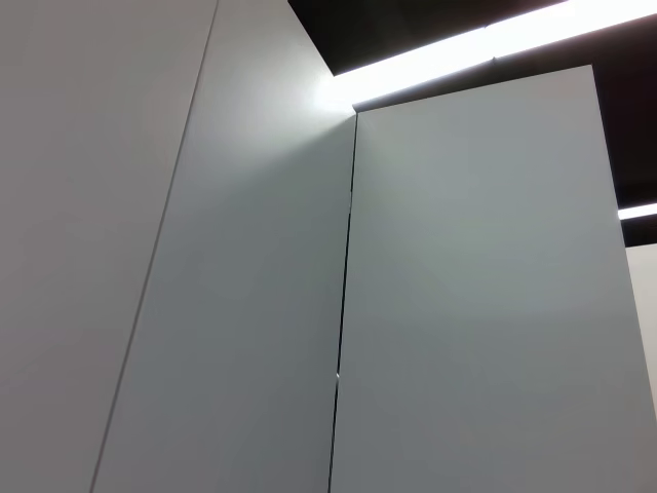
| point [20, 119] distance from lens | 47.2 centimeters. |
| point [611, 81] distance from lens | 311.0 centimeters. |
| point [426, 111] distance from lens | 109.7 centimeters. |
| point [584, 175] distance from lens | 91.0 centimeters. |
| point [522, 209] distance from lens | 92.5 centimeters. |
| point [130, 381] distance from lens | 54.2 centimeters. |
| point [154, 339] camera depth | 57.6 centimeters. |
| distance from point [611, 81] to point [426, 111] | 243.7 centimeters. |
